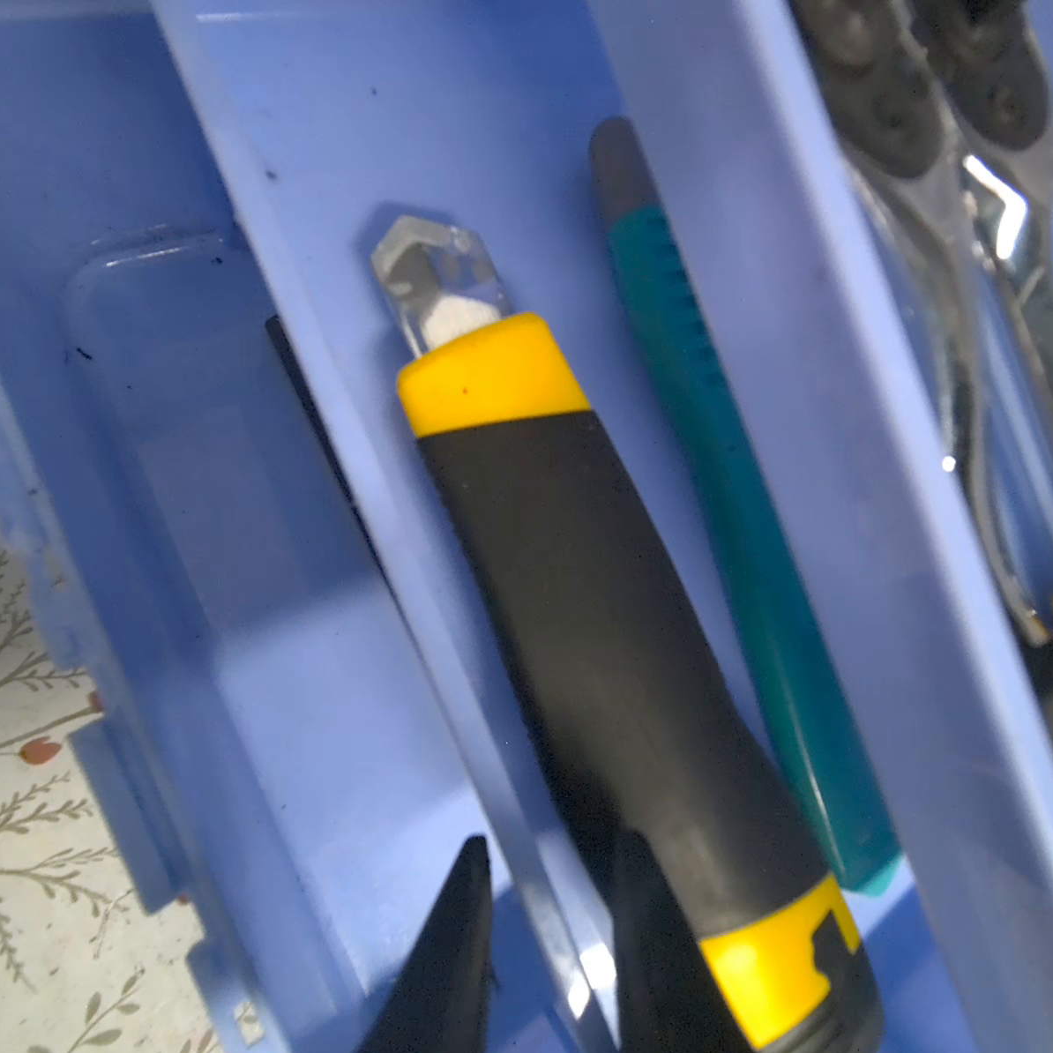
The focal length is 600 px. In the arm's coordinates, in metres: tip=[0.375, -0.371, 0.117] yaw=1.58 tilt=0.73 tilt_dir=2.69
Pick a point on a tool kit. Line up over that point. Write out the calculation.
Tool kit: pixel (686, 457)
Where the gripper would land: (545, 873)
Offset right in the picture ≈ 0.031 m
Offset up in the picture ≈ 0.068 m
Picture right, in the arm's axes = (cos(yaw), sin(yaw)) = (cos(1.58), sin(1.58)) = (-0.009, 1.000)
Picture up, in the arm's axes = (-sin(yaw), cos(yaw)) = (-1.000, -0.009)
Move = offset right × picture right + offset up × picture up = 0.031 × (-0.009, 1.000) + 0.068 × (-1.000, -0.009) = (-0.068, 0.030) m
Target = tip + move = (0.375, -0.371) + (-0.068, 0.030) = (0.307, -0.341) m
Length of the move = √((-0.068)² + 0.030²) = 0.074 m
Lined up before moving (within 0.02 m)? 0.074 ≥ 0.02, so no
